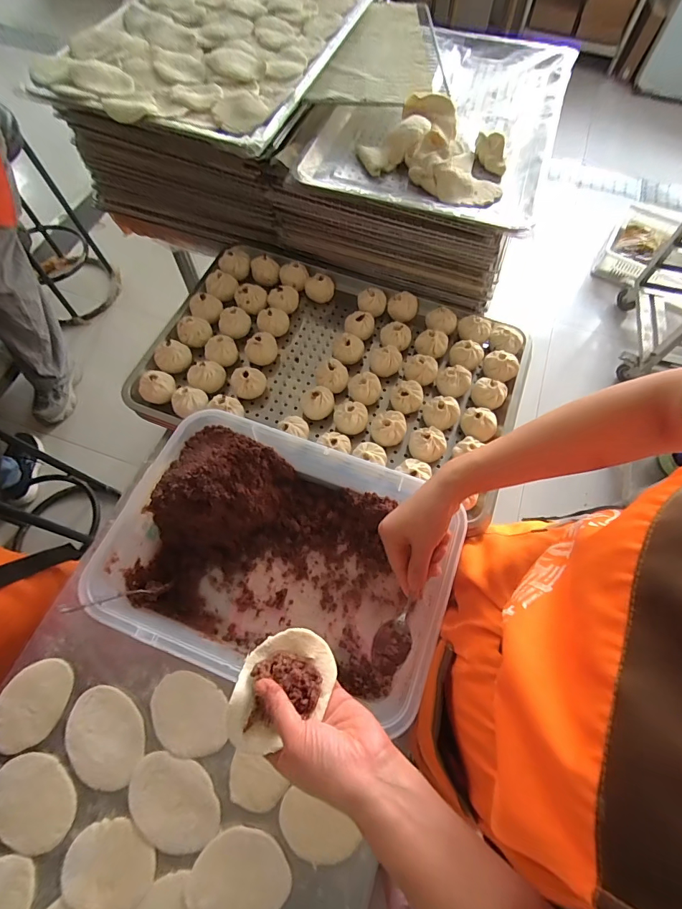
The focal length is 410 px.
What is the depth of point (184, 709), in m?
0.495
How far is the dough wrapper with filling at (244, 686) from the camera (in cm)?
34.7
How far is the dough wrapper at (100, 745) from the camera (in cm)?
48.5
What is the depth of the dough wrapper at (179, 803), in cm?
46.4
